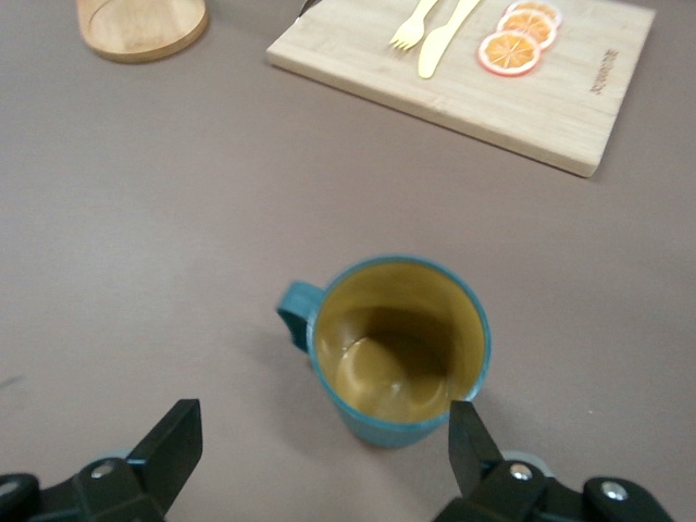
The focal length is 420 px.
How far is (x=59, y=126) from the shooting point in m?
0.404

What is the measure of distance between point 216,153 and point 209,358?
0.189 meters

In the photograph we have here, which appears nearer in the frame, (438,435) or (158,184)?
(438,435)

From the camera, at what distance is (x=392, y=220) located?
339mm

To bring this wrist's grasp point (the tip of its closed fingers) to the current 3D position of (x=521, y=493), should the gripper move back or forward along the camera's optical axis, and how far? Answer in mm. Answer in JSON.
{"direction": "back", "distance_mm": 68}

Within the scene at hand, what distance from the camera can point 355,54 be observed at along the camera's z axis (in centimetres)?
41.5

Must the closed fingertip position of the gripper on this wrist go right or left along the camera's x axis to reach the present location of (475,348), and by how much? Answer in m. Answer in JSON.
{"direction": "right", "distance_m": 0.073}

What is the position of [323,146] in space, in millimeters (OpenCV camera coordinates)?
(-25, -108, 380)

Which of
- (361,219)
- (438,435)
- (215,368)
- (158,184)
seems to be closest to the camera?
(438,435)

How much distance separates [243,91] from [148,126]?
3.81 inches

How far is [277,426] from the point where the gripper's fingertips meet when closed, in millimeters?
116

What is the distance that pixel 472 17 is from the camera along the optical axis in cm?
43.6

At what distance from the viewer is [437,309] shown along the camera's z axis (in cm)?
24.1

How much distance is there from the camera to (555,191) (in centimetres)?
34.8

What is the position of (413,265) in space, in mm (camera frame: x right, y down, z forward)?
(32, 0, 220)

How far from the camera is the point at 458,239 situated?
329mm

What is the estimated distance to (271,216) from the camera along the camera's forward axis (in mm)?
344

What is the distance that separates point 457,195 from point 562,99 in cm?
14.2

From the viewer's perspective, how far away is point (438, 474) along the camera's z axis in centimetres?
25.1

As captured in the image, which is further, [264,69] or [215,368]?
[264,69]

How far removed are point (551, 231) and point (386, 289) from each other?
16.8 cm

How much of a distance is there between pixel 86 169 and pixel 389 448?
0.350 m

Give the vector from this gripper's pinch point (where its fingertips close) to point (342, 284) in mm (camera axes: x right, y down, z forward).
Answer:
(5, -53, 55)

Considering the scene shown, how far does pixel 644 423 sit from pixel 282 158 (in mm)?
332

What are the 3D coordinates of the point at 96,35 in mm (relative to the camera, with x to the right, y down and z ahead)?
(-280, -253, 458)

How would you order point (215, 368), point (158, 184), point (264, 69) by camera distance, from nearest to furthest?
point (215, 368) < point (158, 184) < point (264, 69)

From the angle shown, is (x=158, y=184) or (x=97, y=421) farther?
(x=158, y=184)
